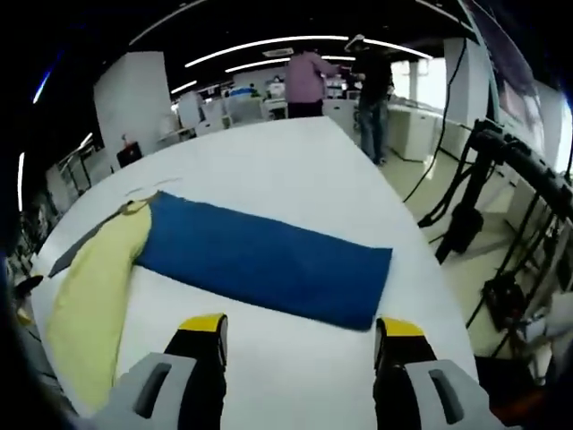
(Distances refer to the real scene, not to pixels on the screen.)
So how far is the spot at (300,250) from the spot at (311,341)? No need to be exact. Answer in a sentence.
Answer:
I get 0.09 m.
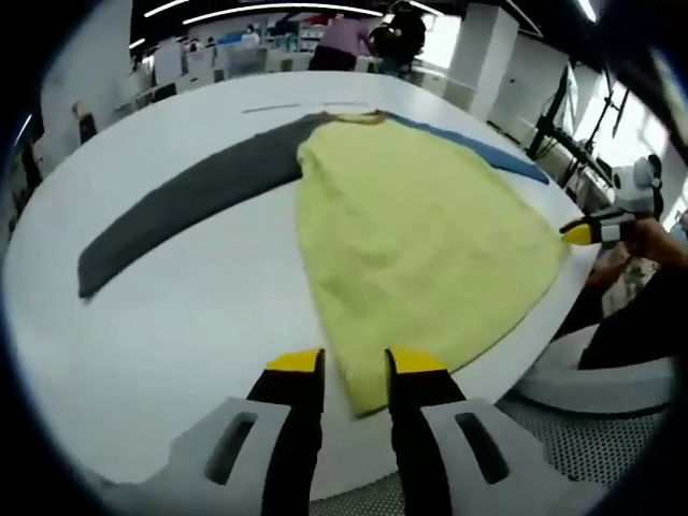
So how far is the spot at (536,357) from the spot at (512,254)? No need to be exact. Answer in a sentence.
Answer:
I get 0.12 m.
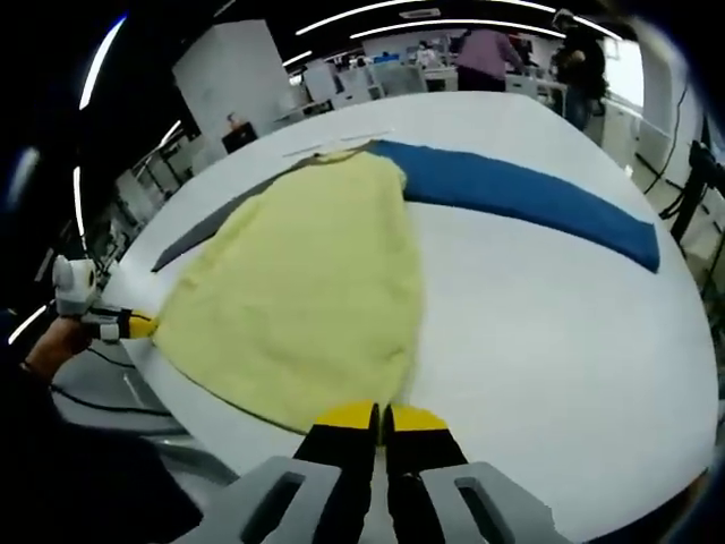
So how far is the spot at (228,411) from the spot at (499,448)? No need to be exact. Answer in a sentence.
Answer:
I get 0.18 m.
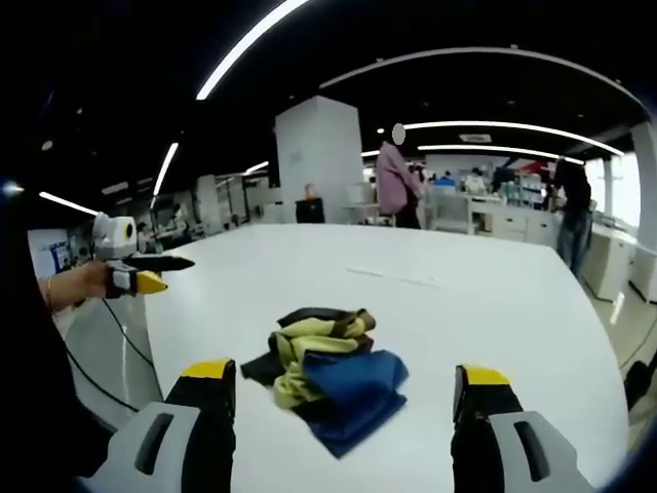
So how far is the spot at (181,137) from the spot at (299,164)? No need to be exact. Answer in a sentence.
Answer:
I get 2.56 m.
